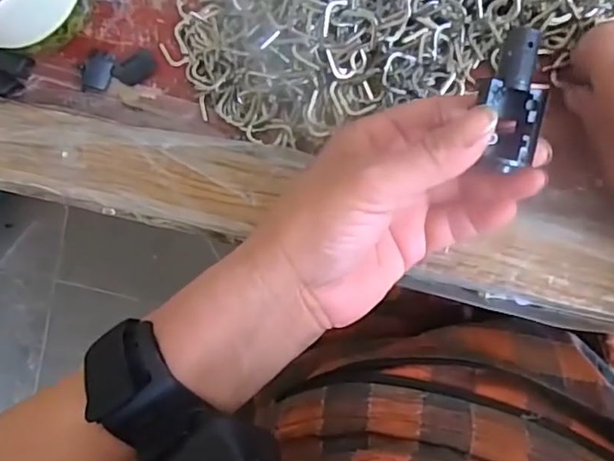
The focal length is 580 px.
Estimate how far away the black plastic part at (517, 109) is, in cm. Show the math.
Endpoints: (513, 28), (512, 172)
True size ≈ 5.5 cm
Size in pixels = √((513 - 512)² + (172 - 28)²) = 144 px
Distance from the camera = focal length · true size / size in pixels = 580 · 5.5 / 144 = 22.2 cm
